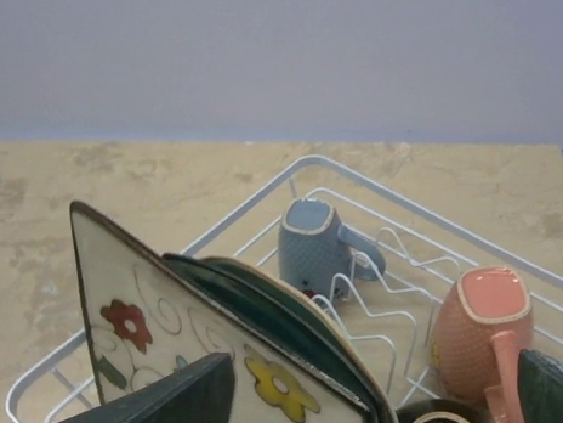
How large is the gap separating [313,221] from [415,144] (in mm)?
288

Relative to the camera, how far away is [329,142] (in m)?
0.697

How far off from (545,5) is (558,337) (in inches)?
13.80

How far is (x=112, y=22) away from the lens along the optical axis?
642mm

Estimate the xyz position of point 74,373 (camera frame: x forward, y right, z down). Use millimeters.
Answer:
(504, -180, 145)

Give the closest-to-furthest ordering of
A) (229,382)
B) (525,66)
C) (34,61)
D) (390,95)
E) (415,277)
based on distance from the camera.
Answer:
(229,382), (415,277), (525,66), (390,95), (34,61)

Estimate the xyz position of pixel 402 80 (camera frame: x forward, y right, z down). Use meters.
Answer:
(0.626, 0.146, -0.158)

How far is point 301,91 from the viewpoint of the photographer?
661 millimetres

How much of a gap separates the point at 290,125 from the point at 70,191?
0.274 m

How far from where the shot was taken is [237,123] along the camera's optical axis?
0.712m

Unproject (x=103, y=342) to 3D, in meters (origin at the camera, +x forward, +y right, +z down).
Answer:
(0.368, -0.113, 0.086)

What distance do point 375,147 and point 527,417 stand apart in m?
0.571

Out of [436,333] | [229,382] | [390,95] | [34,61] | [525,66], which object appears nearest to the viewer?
[229,382]

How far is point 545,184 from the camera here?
59.0cm

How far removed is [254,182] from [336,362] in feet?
1.368

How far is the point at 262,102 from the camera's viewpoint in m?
0.682

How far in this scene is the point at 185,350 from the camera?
306mm

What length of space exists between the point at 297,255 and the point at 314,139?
289 mm

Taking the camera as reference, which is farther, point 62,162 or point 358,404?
point 62,162

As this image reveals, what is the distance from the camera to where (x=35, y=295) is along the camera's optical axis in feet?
1.885

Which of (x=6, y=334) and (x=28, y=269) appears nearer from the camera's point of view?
(x=6, y=334)

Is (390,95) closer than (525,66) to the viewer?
No

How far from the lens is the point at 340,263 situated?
0.460 metres
